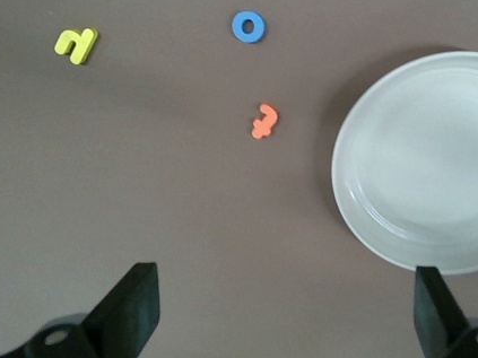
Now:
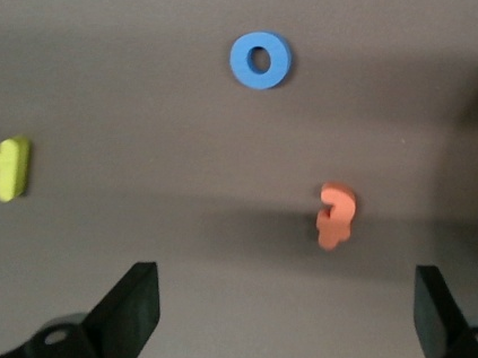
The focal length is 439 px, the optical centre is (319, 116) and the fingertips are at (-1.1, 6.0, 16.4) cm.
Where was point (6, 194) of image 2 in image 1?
[76, 60]
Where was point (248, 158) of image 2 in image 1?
[225, 77]
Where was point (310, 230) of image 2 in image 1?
[249, 125]
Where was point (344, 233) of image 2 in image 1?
[267, 131]
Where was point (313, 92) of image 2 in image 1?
[271, 51]
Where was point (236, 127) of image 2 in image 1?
[224, 58]
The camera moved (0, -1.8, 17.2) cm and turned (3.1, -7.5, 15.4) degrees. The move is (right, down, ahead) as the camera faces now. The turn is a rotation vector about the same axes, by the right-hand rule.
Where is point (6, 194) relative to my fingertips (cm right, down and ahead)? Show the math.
In image 1: (76, 60)
Lens distortion: small
Corrected for the turn = (76, 60) rotated by (-3.1, 7.5, -15.4) degrees = (144, 141)
Parallax in x = 144 − 6 = 138 px
Pixels from centre = 144 − 319 = -175 px
Depth = (focal length × move right − pixels from centre × move ahead) / parallax = (439 × 0 − (-175) × 17.2) / 138 = (0 − (-3010)) / 138 = 3010 / 138 = 21.8 cm
Right of the camera ≈ -15.8 cm
Down from the camera ≈ 3.9 cm
From the fingertips = (right, down, depth) − fingertips = (-15.8, 3.9, 21.8) − (-1.1, 6.0, 16.4) = (-14.7, -2.1, 5.4) cm
Between the fingers? no
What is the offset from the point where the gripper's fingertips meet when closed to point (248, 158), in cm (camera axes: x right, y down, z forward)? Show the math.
In image 1: (225, 77)
Lens distortion: small
Corrected for the turn = (225, 77) rotated by (-3.1, 7.5, -15.4) degrees = (280, 119)
Parallax in y = 119 − 158 = -39 px
Pixels from centre = 119 − 116 = 3 px
Depth = (focal length × move down − pixels from centre × move ahead) / parallax = (439 × (-1.8) − 3 × 17.2) / (-39) = (-790.2 − 51.6) / (-39) = -841.8 / (-39) = 21.6 cm
Right of the camera = (x − centre x) × depth / focal length = (248 − 319) × 21.6 / 439 = -3.5 cm
Down from the camera = (y − centre y) × depth / focal length = (158 − 116) × 21.6 / 439 = 2.1 cm
From the fingertips = (right, down, depth) − fingertips = (-3.5, 2.1, 21.6) − (-1.1, 6.0, 16.4) = (-2.4, -3.9, 5.2) cm
Between the fingers? no
